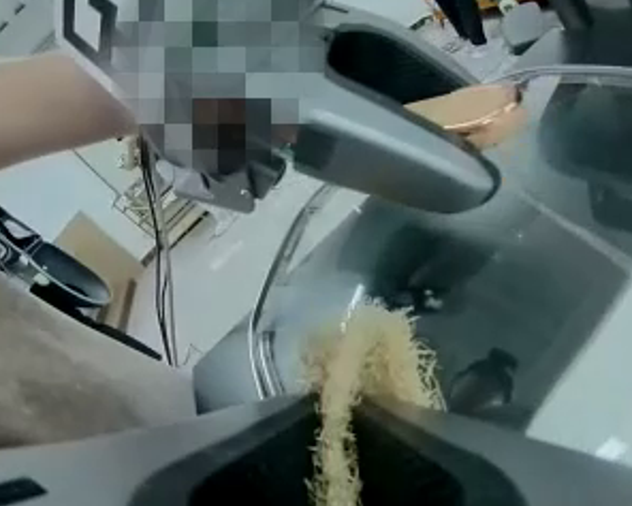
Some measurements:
* **the frayed yellow scrubber distance to camera:** 97 mm.
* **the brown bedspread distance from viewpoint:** Can't see any brown bedspread.
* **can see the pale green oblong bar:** No.
* **more remote of point (x=601, y=180) and point (x=485, y=180):** Point (x=601, y=180).
